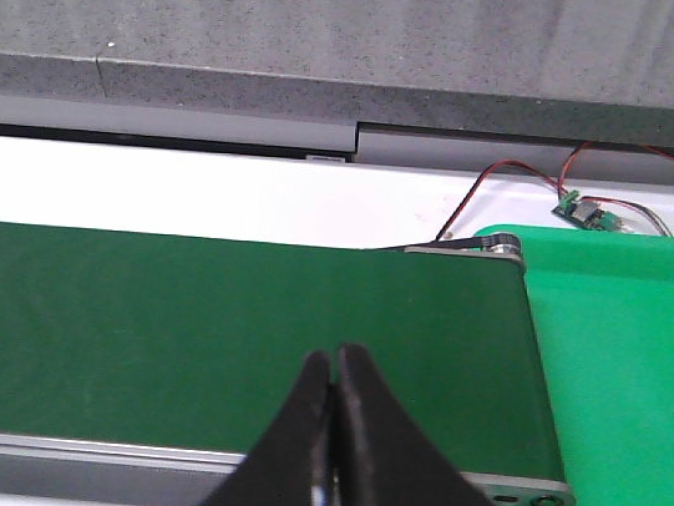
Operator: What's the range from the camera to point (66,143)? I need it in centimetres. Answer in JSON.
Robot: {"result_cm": 58.9}
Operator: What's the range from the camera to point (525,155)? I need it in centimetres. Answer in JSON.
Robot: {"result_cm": 57.2}
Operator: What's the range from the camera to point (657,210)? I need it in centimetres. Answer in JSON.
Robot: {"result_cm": 55.5}
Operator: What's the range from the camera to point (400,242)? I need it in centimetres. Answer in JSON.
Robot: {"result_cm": 51.5}
